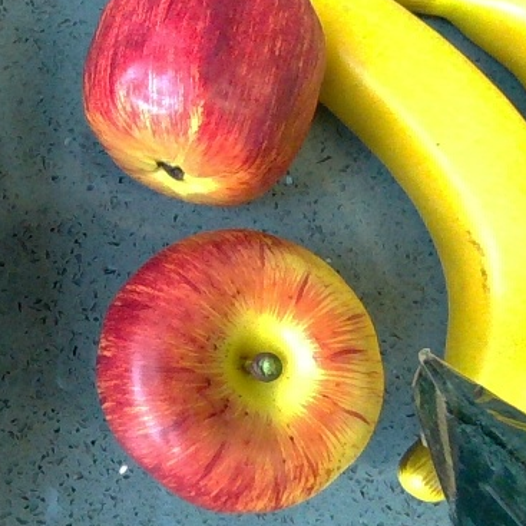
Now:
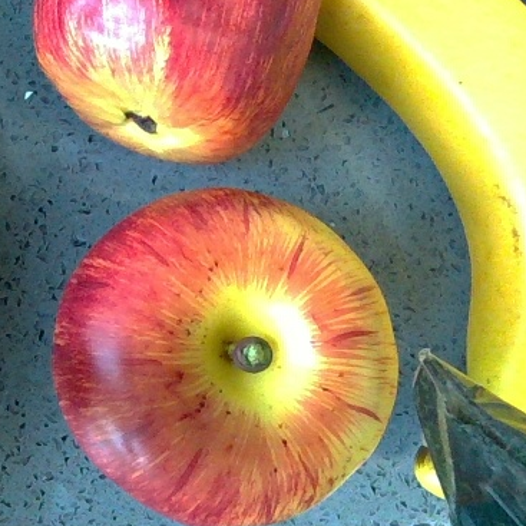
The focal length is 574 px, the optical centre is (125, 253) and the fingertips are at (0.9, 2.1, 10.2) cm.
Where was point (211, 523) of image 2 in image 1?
[230, 506]
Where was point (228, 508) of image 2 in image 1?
[245, 492]
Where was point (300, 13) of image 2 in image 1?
[306, 88]
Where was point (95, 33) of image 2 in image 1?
[141, 102]
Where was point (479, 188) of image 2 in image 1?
[454, 233]
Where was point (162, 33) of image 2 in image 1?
[197, 105]
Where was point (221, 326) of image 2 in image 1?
[240, 343]
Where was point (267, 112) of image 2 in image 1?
[278, 167]
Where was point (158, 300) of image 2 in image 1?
[191, 320]
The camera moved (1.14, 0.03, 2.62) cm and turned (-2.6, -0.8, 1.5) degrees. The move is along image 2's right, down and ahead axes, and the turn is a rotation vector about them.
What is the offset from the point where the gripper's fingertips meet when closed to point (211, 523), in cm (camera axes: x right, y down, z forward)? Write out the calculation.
Same point in image 1: (230, 506)
Lens distortion: small
Corrected for the turn = (230, 506) rotated by (2.6, 0.8, -1.5) degrees = (242, 473)
Shift in y = 473 − 523 = -50 px
Pixels from centre = 473 − 253 = 220 px
Depth = (focal length × move down − pixels from centre × move ahead) / shift = (574 × 0.03 − 220 × 2.62) / (-50) = (17.22 − 576.4) / (-50) = -559.18 / (-50) = 11.2 cm
Right of the camera = (x − centre x) × depth / focal length = (211 − 125) × 11.2 / 574 = 1.7 cm
Down from the camera = (y − centre y) × depth / focal length = (523 − 253) × 11.2 / 574 = 5.3 cm
Offset = (right, down, depth) − fingertips = (1.7, 5.3, 11.2) − (0.9, 2.1, 10.2) = (0.8, 3.2, 1.0) cm
Would the fingertips close on that exact spot? no
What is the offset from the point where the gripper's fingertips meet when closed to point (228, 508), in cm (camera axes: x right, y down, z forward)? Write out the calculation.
Same point in image 1: (245, 492)
Lens distortion: small
Corrected for the turn = (245, 492) rotated by (2.6, 0.8, -1.5) degrees = (257, 459)
Shift in y = 459 − 508 = -49 px
Pixels from centre = 459 − 253 = 206 px
Depth = (focal length × move down − pixels from centre × move ahead) / shift = (574 × 0.03 − 206 × 2.62) / (-49) = (17.22 − 539.72) / (-49) = -522.5 / (-49) = 10.7 cm
Right of the camera = (x − centre x) × depth / focal length = (228 − 125) × 10.7 / 574 = 1.9 cm
Down from the camera = (y − centre y) × depth / focal length = (508 − 253) × 10.7 / 574 = 4.8 cm
Offset = (right, down, depth) − fingertips = (1.9, 4.8, 10.7) − (0.9, 2.1, 10.2) = (1.0, 2.7, 0.5) cm
Would the fingertips close on that exact spot? no
